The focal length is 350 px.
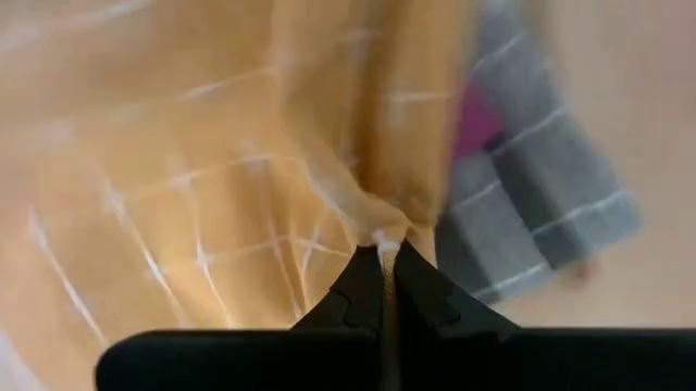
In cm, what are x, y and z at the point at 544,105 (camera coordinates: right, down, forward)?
(8.8, -4.3, 15.9)

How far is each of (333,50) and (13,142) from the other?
17.4 cm

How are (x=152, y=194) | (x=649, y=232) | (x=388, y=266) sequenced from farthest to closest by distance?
(x=152, y=194), (x=649, y=232), (x=388, y=266)

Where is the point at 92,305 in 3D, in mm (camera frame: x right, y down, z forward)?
(-136, 56, 184)

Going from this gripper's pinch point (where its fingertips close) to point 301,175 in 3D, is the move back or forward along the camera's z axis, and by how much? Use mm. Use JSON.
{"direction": "forward", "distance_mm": 52}

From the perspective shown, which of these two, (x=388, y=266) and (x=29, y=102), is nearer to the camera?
(x=388, y=266)

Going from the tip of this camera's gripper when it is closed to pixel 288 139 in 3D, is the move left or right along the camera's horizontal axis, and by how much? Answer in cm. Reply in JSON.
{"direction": "left", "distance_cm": 3.9}

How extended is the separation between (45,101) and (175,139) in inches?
2.92

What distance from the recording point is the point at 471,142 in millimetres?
162

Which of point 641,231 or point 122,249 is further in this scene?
point 122,249

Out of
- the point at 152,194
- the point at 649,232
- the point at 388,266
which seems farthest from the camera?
the point at 152,194

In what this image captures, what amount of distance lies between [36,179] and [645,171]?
292 mm

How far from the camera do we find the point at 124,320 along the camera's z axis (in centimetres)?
18.2

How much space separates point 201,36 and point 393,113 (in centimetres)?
10.2

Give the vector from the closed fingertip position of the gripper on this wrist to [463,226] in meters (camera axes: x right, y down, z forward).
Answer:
(0.041, -0.007, 0.051)

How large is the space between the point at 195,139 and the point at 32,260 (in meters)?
0.111

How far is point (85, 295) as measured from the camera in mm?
184

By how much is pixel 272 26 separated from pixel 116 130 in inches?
3.76

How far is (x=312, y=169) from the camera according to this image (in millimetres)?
159

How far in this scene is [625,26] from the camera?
5.93 inches

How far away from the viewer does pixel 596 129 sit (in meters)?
0.154

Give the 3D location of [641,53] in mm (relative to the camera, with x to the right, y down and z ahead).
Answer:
(124, -63, 149)

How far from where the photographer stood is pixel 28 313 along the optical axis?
189 mm

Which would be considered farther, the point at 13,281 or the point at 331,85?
the point at 13,281

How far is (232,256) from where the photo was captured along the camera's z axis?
0.173 m

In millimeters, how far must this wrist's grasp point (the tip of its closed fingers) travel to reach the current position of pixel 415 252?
17

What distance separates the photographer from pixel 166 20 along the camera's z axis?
172 millimetres
